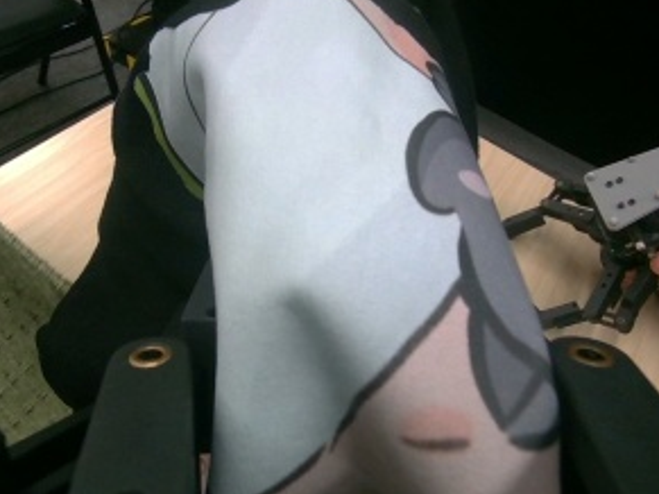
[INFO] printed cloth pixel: (324, 230)
